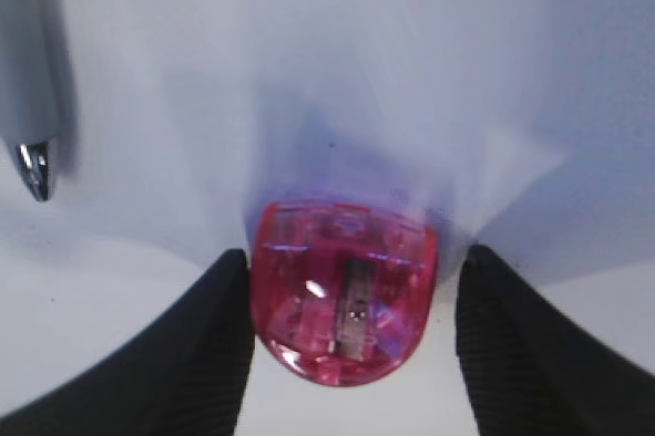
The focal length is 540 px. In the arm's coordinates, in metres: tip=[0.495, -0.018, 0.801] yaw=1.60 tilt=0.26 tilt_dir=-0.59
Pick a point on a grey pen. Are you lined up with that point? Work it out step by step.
Grey pen: at (28, 92)
Going straight down, the gripper lands at: (351, 263)
Error right in the image ≈ -0.061 m
Error up in the image ≈ 0.040 m
Image right, in the arm's axes = (cos(yaw), sin(yaw)) = (cos(1.60), sin(1.60)) = (-0.029, 1.000)
Image up, in the arm's axes = (-sin(yaw), cos(yaw)) = (-1.000, -0.029)
Move = error right · image right + error up · image up = -0.061 · (-0.029, 1.000) + 0.040 · (-1.000, -0.029) = (-0.038, -0.062) m
New position = tip + move = (0.495, -0.018) + (-0.038, -0.062) = (0.457, -0.080) m
Distance to move = √((-0.038)² + (-0.062)²) = 0.073 m
Lined up (within 0.02 m)? 0.073 ≥ 0.02, so no
